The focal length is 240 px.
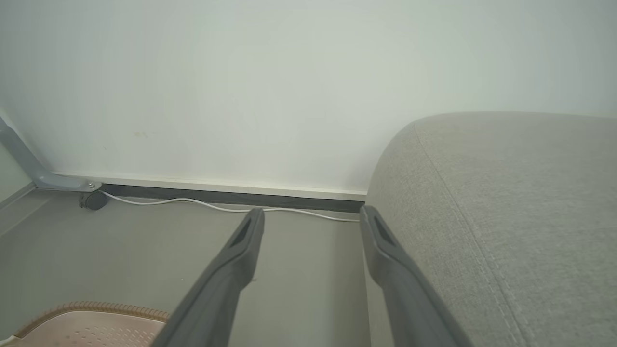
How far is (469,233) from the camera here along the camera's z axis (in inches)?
6.79

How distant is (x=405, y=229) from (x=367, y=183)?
15.54 inches

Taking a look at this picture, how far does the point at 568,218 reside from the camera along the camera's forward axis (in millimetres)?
149

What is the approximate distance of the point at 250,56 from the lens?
18.05 inches

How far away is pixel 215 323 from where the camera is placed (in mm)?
63

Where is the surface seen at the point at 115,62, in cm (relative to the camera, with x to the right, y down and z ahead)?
(-40.3, -27.1, 49.1)

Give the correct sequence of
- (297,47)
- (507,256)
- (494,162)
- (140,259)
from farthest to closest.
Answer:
(140,259)
(297,47)
(494,162)
(507,256)

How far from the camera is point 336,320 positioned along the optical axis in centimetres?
44.2

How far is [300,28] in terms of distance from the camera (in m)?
0.421

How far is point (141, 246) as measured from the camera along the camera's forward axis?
1.906 ft

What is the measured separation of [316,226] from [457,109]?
0.417 m

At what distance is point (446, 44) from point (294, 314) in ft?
1.853

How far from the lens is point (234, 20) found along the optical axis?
0.424 metres

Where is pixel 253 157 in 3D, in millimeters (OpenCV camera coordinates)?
(-135, -85, 610)

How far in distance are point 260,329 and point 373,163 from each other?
43.4cm

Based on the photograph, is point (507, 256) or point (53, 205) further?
point (53, 205)

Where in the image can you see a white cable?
[217, 206]

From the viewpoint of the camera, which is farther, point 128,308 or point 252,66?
point 252,66
